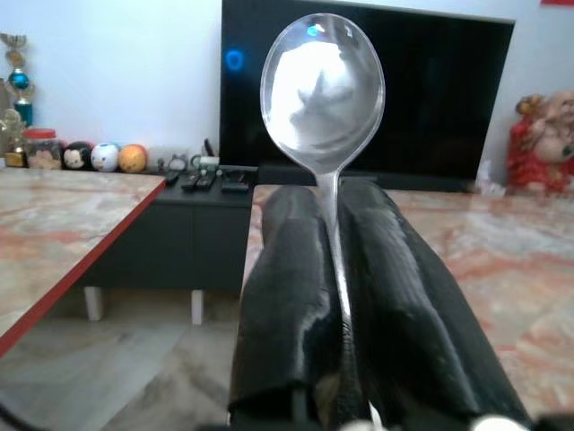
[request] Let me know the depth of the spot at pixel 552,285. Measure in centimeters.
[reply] 45.1 centimeters
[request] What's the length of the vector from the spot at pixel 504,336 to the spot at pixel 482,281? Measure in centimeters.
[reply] 11.2 centimeters
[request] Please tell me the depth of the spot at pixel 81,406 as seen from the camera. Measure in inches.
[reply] 37.1 inches
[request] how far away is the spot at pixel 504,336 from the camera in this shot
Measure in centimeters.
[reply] 34.8 centimeters
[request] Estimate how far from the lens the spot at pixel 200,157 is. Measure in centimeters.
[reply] 134.8 centimeters
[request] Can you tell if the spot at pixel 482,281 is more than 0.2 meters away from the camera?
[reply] yes
